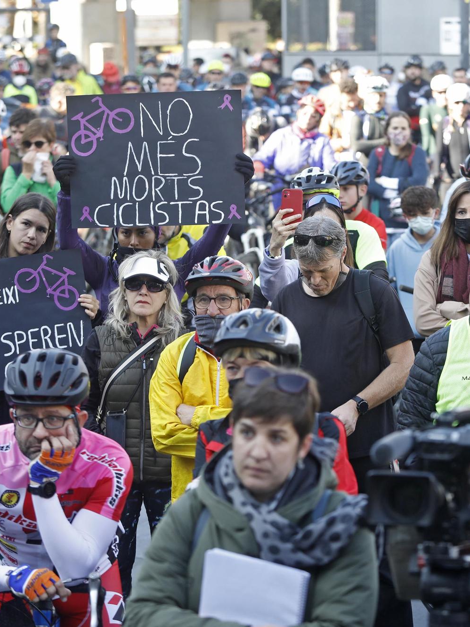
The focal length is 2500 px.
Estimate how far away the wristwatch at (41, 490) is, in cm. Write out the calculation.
Endpoints: (27, 491), (56, 485)
Real size ≈ 9.9 cm
Size in pixels = sqrt((56 - 27)^2 + (491 - 485)^2) = 30 px
Distance = focal length * real size / size in pixels = 2500 * 9.9 / 30 = 825.0 cm
